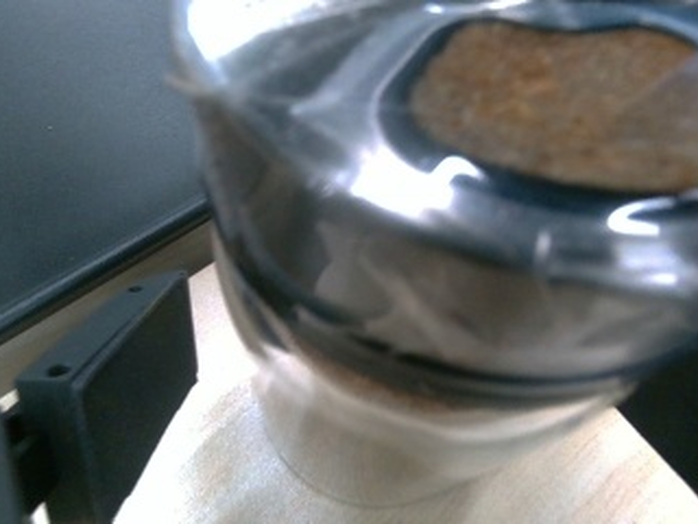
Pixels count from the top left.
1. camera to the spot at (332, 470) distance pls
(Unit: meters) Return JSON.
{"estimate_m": 0.099}
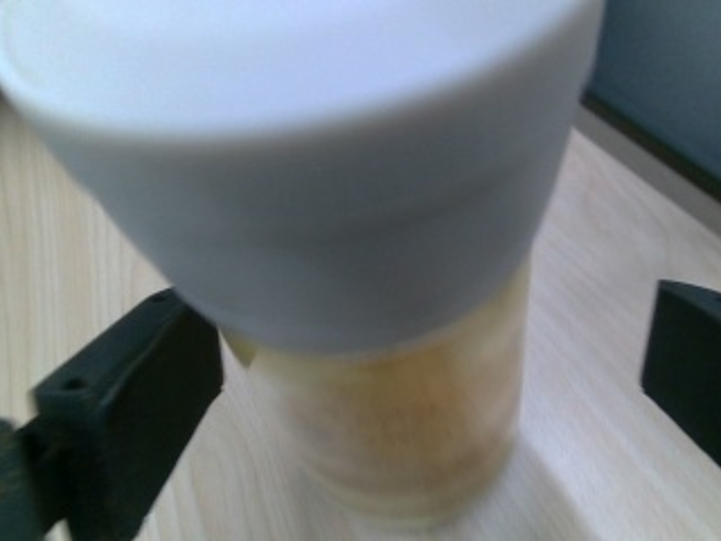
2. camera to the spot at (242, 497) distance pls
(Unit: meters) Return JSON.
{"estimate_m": 0.153}
